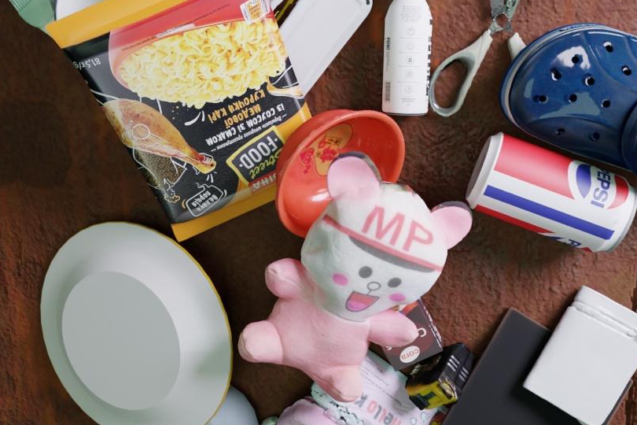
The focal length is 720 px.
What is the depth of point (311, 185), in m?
0.610
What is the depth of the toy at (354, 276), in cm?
62.9
